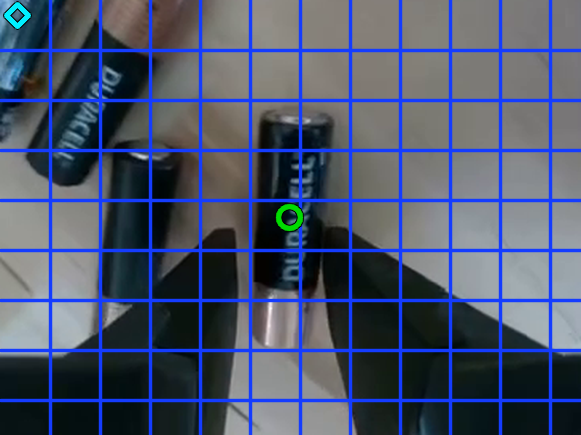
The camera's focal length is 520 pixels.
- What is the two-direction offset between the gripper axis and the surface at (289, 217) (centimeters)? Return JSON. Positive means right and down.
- {"right_cm": 0.1, "down_cm": -1.3}
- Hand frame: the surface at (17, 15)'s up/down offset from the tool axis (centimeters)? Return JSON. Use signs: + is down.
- {"down_cm": -4.9}
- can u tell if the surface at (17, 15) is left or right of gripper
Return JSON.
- {"estimate": "left"}
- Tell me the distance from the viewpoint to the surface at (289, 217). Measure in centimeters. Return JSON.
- {"estimate_cm": 9.6}
